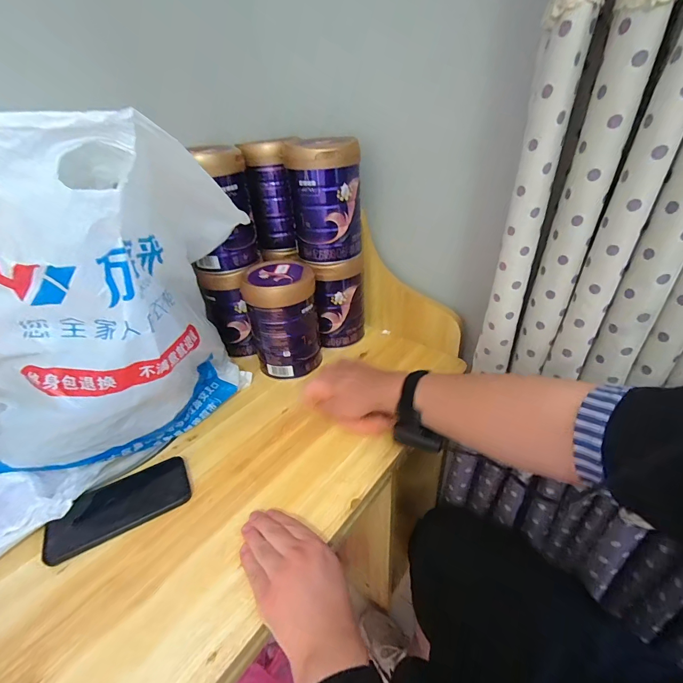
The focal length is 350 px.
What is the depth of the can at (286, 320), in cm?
67.9
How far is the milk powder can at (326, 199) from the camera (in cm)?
64.3
